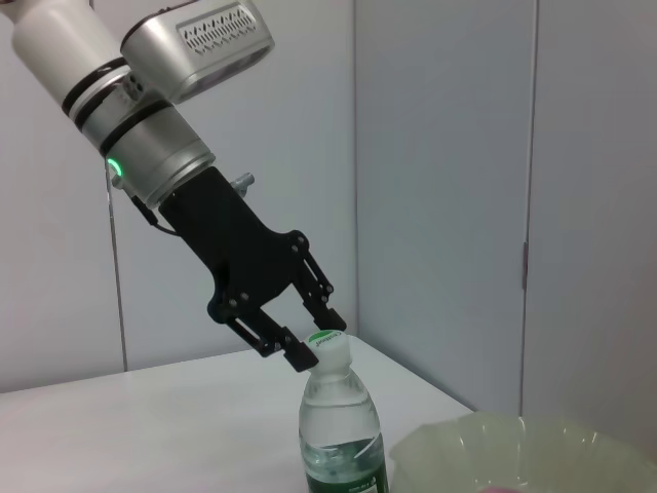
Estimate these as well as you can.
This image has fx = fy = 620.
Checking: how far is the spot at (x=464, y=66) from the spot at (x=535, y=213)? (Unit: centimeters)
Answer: 18.7 cm.
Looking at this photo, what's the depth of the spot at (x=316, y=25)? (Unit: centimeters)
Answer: 89.1 cm.
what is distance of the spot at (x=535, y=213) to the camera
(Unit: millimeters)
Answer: 596 mm.
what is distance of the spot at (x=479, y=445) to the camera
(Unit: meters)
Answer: 0.565 m.
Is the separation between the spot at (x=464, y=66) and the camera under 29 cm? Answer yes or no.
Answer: No.
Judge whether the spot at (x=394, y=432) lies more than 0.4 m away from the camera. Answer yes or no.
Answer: Yes.
